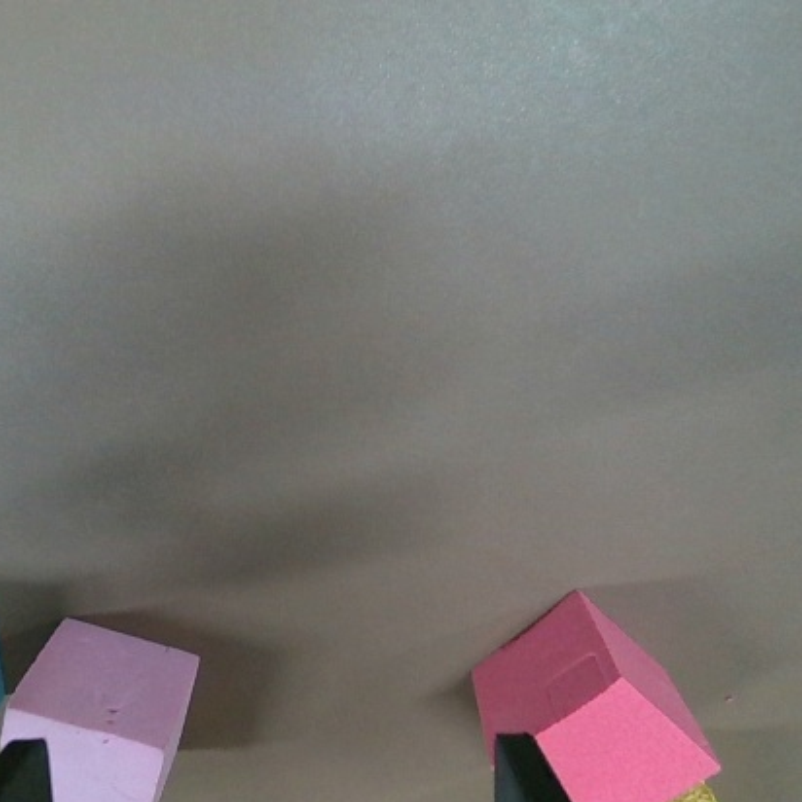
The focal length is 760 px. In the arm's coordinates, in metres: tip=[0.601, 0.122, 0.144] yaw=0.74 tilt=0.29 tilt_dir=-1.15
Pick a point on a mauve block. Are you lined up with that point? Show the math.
Mauve block: at (102, 725)
Going straight down, the gripper lands at: (327, 478)
Offset right in the picture ≈ -0.082 m
Offset up in the picture ≈ -0.081 m
Picture right, in the arm's axes = (cos(yaw), sin(yaw)) = (cos(0.74), sin(0.74)) = (0.738, 0.674)
Picture up, in the arm's axes = (-sin(yaw), cos(yaw)) = (-0.674, 0.738)
Move = offset right · picture right + offset up · picture up = -0.082 · (0.738, 0.674) + (-0.081) · (-0.674, 0.738) = (-0.006, -0.115) m
Goal = tip + move = (0.601, 0.122) + (-0.006, -0.115) = (0.595, 0.007) m
Length of the move = √((-0.006)² + (-0.115)²) = 0.115 m
Lined up (within 0.02 m)? 0.115 ≥ 0.02, so no
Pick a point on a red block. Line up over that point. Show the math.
Red block: at (592, 705)
Going straight down, the gripper lands at: (327, 478)
Offset right in the picture ≈ 0.098 m
Offset up in the picture ≈ -0.060 m
Picture right, in the arm's axes = (cos(yaw), sin(yaw)) = (cos(0.74), sin(0.74)) = (0.738, 0.674)
Picture up, in the arm's axes = (-sin(yaw), cos(yaw)) = (-0.674, 0.738)
Move = offset right · picture right + offset up · picture up = 0.098 · (0.738, 0.674) + (-0.060) · (-0.674, 0.738) = (0.113, 0.022) m
Goal = tip + move = (0.601, 0.122) + (0.113, 0.022) = (0.714, 0.144) m
Length of the move = √(0.113² + 0.022²) = 0.115 m
Lined up to begin with (within 0.02 m)? 0.115 ≥ 0.02, so no
